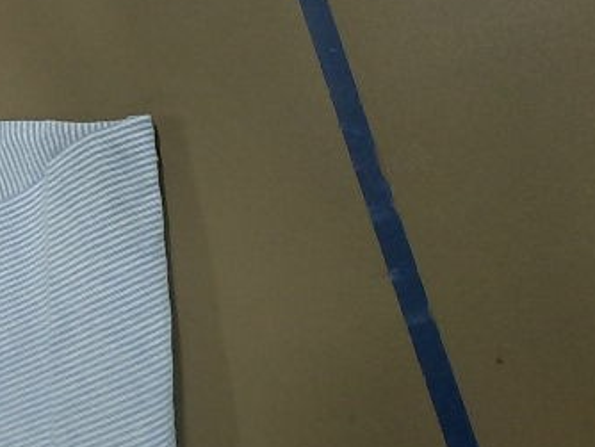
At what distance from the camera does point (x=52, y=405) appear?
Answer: Around 31.6 cm.
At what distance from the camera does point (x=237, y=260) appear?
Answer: Around 30.3 cm.
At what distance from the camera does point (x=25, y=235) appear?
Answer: Around 32.3 cm.
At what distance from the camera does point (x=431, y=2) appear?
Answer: Around 28.4 cm.
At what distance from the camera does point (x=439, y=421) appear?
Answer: Around 28.4 cm.
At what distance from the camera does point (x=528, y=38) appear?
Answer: Around 27.6 cm.
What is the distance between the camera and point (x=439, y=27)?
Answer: Around 28.4 cm.
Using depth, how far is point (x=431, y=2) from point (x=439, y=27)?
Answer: Around 0.9 cm.
